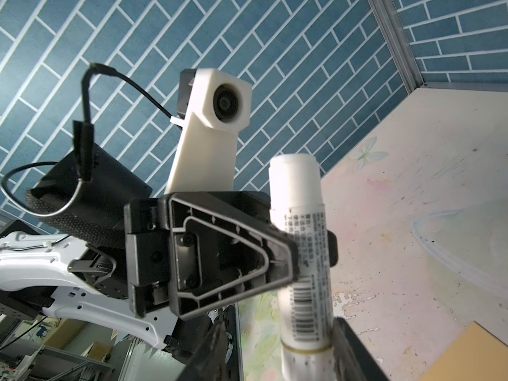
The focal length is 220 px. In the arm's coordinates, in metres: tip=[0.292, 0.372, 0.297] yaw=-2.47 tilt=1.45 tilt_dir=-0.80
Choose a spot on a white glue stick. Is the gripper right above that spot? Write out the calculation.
White glue stick: at (298, 212)
Where the gripper would land: (282, 337)
Error right in the picture ≈ 0.033 m
Error up in the picture ≈ 0.026 m
Picture right, in the arm's axes = (cos(yaw), sin(yaw)) = (cos(-2.47), sin(-2.47)) = (-0.783, -0.622)
Picture up, in the arm's axes = (-sin(yaw), cos(yaw)) = (0.622, -0.783)
Move = error right * picture right + error up * picture up = 0.033 * (-0.783, -0.622) + 0.026 * (0.622, -0.783) = (-0.010, -0.041) m
Target = tip + move = (0.292, 0.372) + (-0.010, -0.041) = (0.282, 0.331) m
Length of the move = sqrt((-0.010)^2 + (-0.041)^2) = 0.042 m
Lined up (within 0.02 m)? 0.042 >= 0.02, so no
